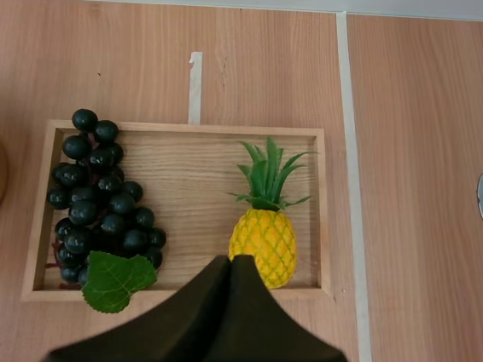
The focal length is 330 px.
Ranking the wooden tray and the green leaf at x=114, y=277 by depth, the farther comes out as the wooden tray.
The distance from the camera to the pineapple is 26.0 cm.
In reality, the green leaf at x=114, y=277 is 4.7 cm wide.
